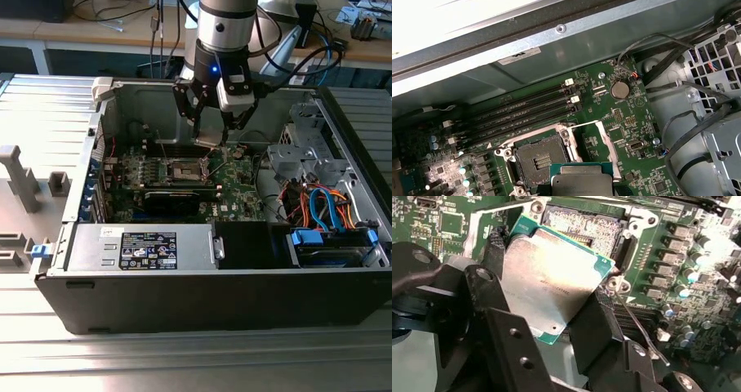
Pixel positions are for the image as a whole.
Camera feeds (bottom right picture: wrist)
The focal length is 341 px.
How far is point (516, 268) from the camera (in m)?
0.15
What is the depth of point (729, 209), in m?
0.23
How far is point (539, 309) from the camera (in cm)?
15.1
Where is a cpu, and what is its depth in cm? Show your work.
Location: (556, 267)
Endpoints: (504, 262), (583, 303)
Apparent span = sqrt((583 - 504)**2 + (303 - 262)**2) = 89 px
Real span ~ 4.0 cm
Depth = focal length * real span / apparent span = 341 * 4.0 / 89 = 15.3 cm
